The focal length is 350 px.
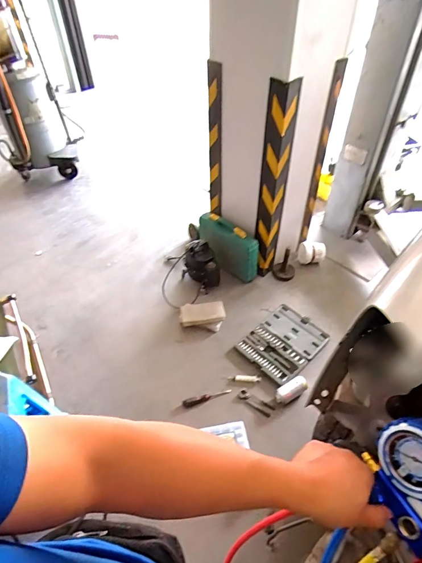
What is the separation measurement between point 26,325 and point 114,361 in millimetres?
585

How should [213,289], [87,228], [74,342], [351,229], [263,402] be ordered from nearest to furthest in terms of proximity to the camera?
1. [263,402]
2. [74,342]
3. [213,289]
4. [351,229]
5. [87,228]

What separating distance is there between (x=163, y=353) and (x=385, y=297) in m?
1.404

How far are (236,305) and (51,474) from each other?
1.697 meters

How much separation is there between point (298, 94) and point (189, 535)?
1.667m

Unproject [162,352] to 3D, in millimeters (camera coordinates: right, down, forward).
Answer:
(-238, 351, 1757)

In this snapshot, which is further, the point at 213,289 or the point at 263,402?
the point at 213,289

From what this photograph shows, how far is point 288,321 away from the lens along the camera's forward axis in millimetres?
1819

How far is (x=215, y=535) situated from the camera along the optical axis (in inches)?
46.39

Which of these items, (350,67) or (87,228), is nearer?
(350,67)

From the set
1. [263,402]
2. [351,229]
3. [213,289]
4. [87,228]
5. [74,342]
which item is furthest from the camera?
[87,228]

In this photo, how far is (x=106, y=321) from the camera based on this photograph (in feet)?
6.342

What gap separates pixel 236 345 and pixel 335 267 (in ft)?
2.762

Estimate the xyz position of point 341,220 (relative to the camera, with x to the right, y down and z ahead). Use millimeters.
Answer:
(857, -402, 2325)

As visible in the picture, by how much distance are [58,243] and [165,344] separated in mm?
1216

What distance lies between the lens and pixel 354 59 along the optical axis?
7.109 feet

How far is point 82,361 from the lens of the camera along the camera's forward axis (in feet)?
5.705

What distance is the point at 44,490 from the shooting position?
248mm

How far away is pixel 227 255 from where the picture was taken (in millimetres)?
1898

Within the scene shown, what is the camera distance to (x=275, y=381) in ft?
5.181

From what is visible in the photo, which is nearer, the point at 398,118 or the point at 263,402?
the point at 263,402

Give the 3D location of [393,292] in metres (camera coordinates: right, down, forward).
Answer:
(0.246, 0.014, 0.475)

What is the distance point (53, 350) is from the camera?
5.781 ft
